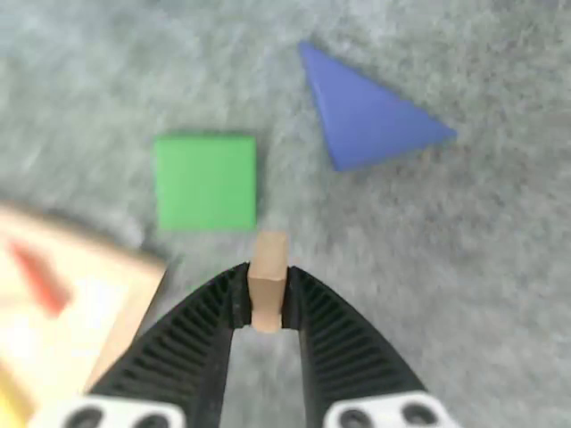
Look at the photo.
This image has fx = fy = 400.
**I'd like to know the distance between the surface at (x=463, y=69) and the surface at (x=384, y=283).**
around 9.4cm

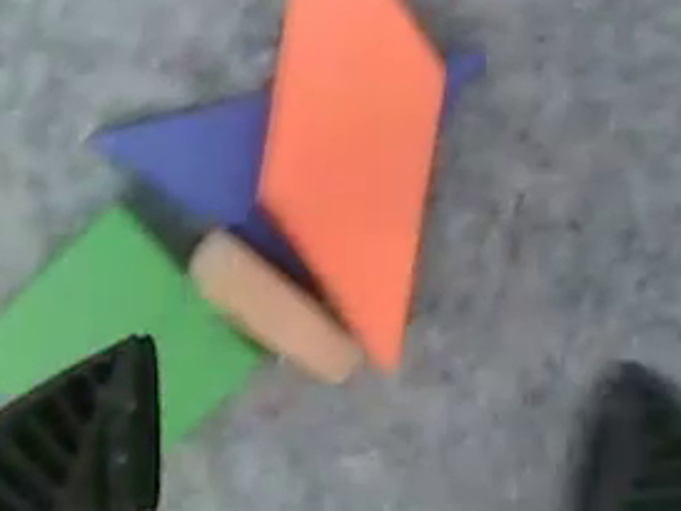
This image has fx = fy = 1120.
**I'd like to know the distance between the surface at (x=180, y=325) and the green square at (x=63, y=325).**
around 1.9cm

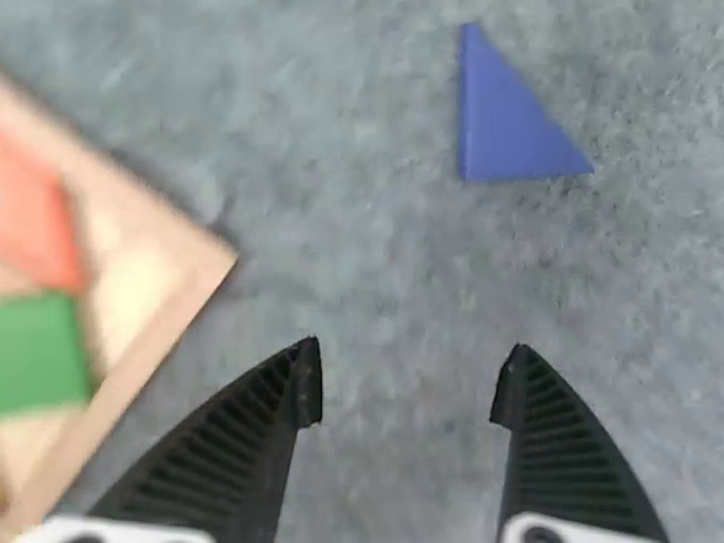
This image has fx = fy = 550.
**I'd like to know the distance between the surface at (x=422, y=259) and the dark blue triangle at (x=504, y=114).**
around 5.6cm

